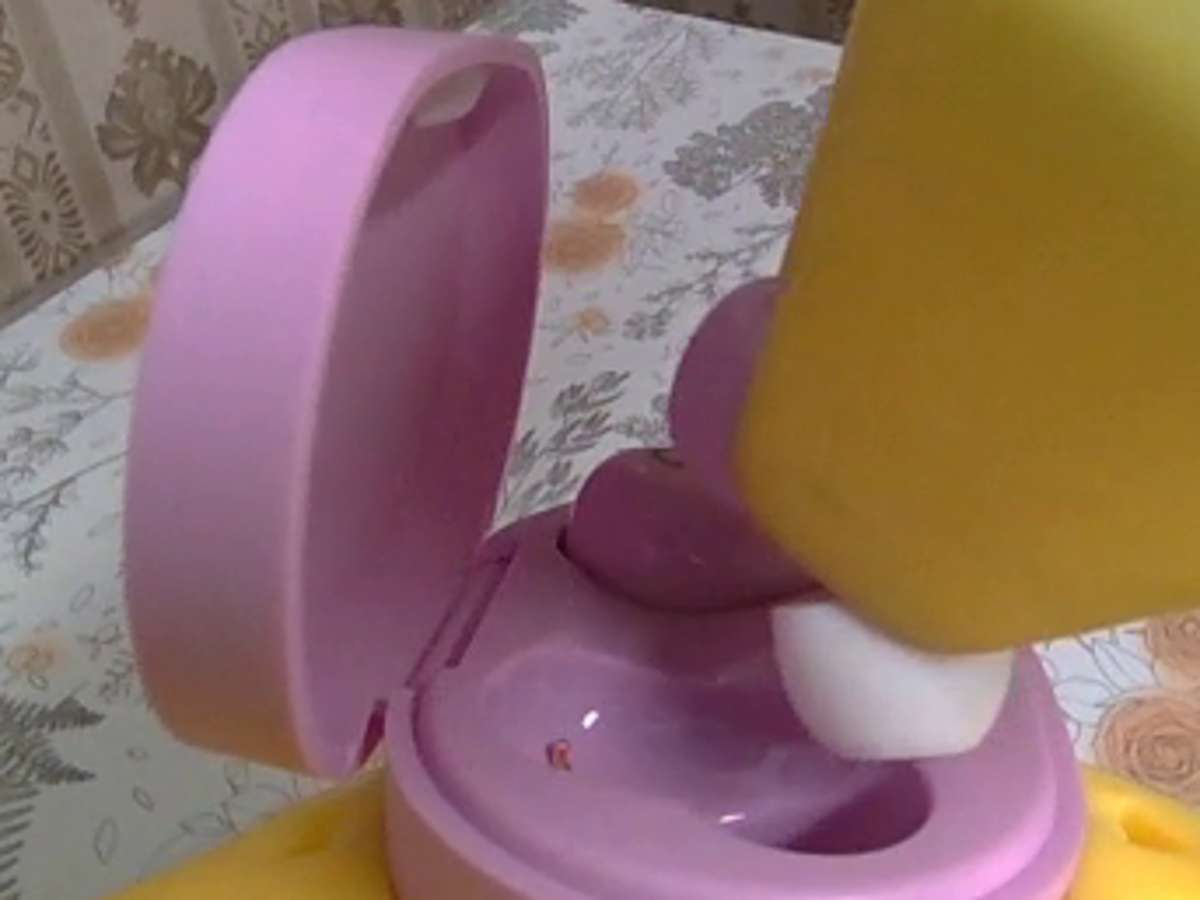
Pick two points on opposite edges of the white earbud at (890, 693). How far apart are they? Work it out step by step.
Actual span: about 1.2 cm
Edges: (778, 662), (990, 722)
Span in pixels = sqrt((990 - 778)^2 + (722 - 662)^2) = 220 px
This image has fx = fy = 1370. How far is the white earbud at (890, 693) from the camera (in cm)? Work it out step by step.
Depth = focal length * actual span / span in pixels = 1370 * 1.2 / 220 = 7.5 cm
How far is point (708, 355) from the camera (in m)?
0.076
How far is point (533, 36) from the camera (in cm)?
71.8
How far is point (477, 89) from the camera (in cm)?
8.8
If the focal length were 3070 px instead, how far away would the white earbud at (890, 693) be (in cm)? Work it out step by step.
Depth = focal length * actual span / span in pixels = 3070 * 1.2 / 220 = 16.7 cm
